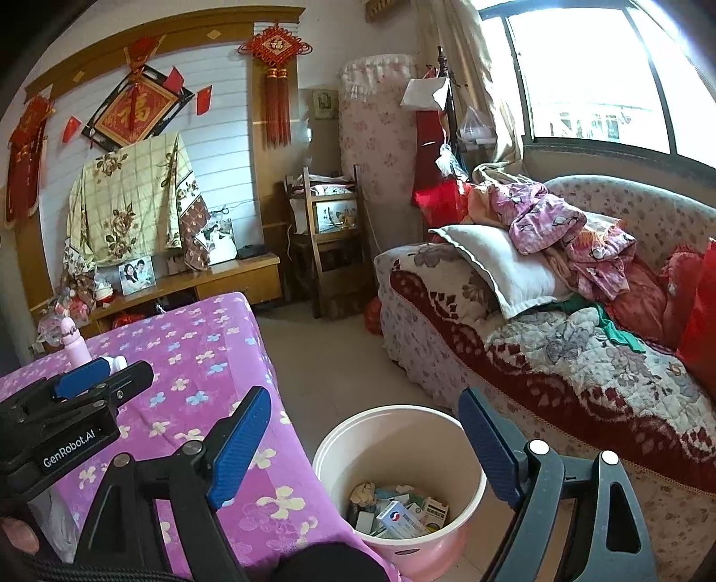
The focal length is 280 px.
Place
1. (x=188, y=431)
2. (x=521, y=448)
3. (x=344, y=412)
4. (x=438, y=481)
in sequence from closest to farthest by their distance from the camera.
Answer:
(x=521, y=448) → (x=188, y=431) → (x=438, y=481) → (x=344, y=412)

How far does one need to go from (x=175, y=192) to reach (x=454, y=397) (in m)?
1.769

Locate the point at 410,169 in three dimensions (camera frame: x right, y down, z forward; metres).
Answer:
(0.316, -0.942, 1.550)

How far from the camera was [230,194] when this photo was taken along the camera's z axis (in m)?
1.593

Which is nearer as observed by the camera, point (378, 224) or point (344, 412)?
point (344, 412)

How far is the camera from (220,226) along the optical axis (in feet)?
5.345

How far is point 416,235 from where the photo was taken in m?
1.718

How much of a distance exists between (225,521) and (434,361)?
75.4cm

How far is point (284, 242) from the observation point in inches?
73.72

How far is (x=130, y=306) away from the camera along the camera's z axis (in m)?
1.198

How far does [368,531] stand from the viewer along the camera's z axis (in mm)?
424

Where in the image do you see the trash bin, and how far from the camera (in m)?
(398,488), 0.538 m

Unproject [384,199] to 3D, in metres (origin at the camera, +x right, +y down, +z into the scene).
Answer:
(0.151, -0.763, 1.658)

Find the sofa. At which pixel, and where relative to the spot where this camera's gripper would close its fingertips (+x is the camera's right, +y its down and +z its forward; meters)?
(560, 358), offset (0.423, 0.050, 0.343)

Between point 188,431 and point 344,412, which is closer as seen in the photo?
point 188,431

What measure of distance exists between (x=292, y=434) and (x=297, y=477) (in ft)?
0.249

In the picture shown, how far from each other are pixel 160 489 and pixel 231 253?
1892 mm

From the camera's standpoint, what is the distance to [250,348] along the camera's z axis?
0.553m

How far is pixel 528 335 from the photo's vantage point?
567mm
